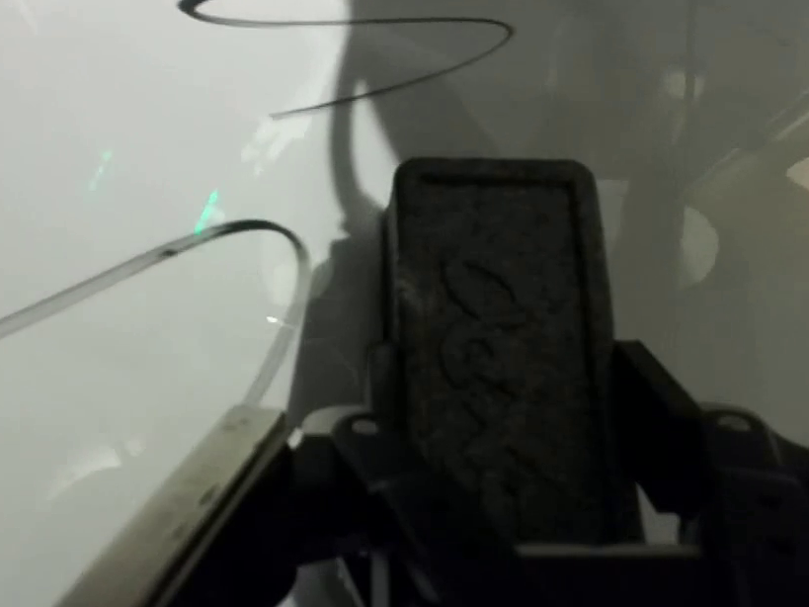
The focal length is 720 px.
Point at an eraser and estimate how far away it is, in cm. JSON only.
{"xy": [502, 355], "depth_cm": 15.4}
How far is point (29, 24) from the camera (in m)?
0.20
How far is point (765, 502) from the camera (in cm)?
9.8
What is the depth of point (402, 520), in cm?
9.3
